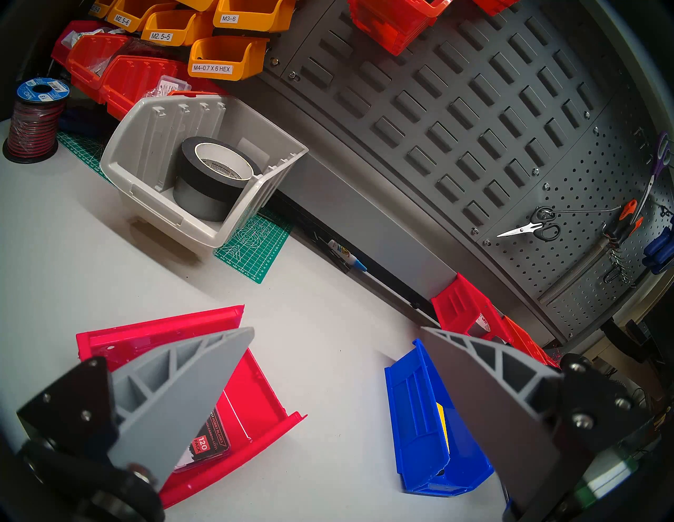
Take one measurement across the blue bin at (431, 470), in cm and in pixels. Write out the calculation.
Actual size ≈ 19.8 cm
Edge pixels: (386, 368), (458, 494)
Size in pixels = √((458 - 386)² + (494 - 368)²) = 145 px
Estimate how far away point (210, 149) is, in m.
0.327
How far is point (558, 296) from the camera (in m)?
0.524
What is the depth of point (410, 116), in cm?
38.9
